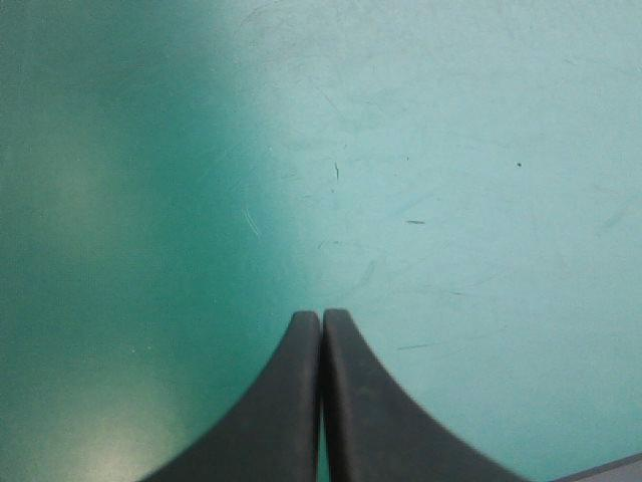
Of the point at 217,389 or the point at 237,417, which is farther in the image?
the point at 217,389

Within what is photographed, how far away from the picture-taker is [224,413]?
0.23m

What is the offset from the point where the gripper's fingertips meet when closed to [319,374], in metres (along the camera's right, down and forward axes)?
(-0.001, -0.001, -0.023)

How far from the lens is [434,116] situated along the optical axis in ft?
0.94

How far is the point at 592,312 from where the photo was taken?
0.24m

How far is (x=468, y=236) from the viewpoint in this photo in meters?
0.26

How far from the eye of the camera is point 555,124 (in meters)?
0.28

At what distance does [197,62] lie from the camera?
30.2 centimetres

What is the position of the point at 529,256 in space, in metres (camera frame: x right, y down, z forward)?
(0.108, 0.020, 0.255)

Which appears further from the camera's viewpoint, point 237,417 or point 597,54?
point 597,54

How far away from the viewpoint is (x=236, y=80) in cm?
29.7

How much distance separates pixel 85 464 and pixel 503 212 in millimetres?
235

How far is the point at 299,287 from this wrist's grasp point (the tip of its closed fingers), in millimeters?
133

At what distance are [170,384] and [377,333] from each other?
0.335 ft

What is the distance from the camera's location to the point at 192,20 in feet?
1.03

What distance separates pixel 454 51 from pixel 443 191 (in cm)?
9.2

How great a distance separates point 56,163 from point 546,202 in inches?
10.58

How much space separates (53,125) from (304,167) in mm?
148

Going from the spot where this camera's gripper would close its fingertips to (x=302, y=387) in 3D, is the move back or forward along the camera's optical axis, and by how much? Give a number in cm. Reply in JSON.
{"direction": "back", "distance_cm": 3.7}

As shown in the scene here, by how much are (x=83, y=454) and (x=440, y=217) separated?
8.09 inches

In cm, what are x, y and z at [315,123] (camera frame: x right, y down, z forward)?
(-0.1, -5.4, 28.6)

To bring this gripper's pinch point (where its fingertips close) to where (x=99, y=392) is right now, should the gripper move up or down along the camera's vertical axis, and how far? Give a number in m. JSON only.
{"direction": "down", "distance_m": 0.052}

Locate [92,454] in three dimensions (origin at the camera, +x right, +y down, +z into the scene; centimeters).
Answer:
(-10.1, 10.8, 22.8)

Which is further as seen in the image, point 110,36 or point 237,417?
point 110,36

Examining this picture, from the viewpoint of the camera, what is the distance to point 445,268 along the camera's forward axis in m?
0.25
